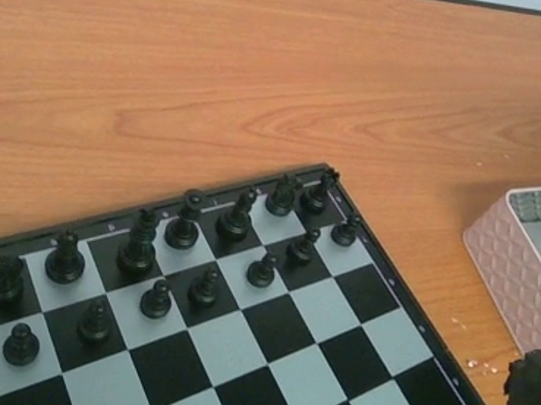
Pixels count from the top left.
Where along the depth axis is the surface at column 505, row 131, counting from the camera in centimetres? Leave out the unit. 51.2
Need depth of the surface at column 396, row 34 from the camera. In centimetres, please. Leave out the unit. 54.7
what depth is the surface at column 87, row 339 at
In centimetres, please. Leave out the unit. 26.8
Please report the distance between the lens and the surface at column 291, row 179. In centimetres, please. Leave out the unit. 33.2
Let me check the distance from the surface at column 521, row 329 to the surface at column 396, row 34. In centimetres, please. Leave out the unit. 30.0
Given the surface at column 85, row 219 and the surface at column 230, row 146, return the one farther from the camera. surface at column 230, row 146
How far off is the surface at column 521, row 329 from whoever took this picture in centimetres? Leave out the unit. 37.2
